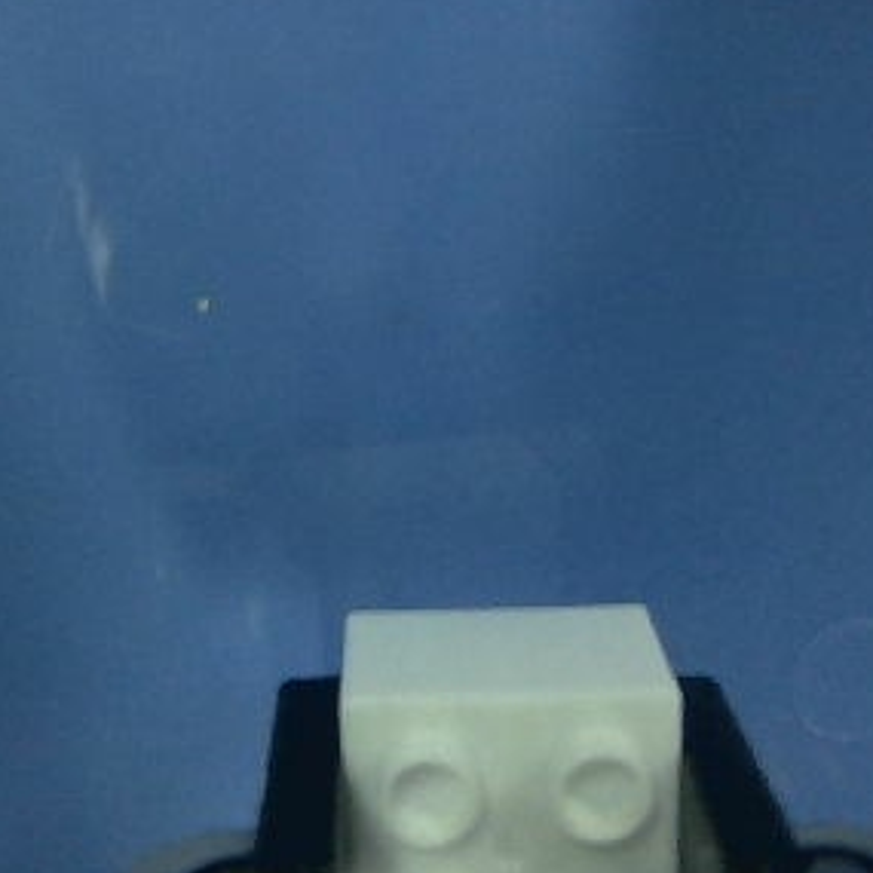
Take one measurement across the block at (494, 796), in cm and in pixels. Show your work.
Physical span ≈ 3.2 cm
Opposite edges: (341, 796), (675, 796)
Span in the image = 675 - 341 = 334 px
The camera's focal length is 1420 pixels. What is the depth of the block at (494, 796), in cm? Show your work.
Distance from the camera = focal length · physical span / span in the image = 1420 · 3.2 / 334 = 13.6 cm
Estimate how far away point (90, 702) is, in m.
0.166
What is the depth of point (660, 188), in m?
0.161
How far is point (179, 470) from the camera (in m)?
0.161
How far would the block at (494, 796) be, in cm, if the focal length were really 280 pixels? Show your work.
Distance from the camera = focal length · physical span / span in the image = 280 · 3.2 / 334 = 2.7 cm
